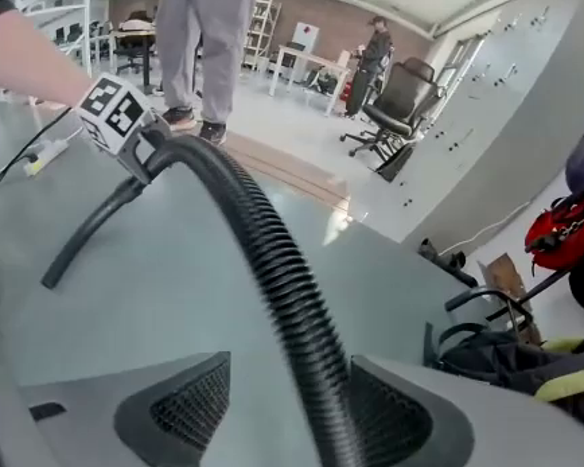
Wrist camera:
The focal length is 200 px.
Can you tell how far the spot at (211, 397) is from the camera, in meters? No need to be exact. About 0.07 m.
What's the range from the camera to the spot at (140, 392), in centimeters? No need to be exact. Maybe 4 cm.
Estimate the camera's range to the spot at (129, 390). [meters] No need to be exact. 0.04 m, roughly.
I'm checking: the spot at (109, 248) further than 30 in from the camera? No.
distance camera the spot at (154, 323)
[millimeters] 301 mm or so.
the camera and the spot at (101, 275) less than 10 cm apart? No.
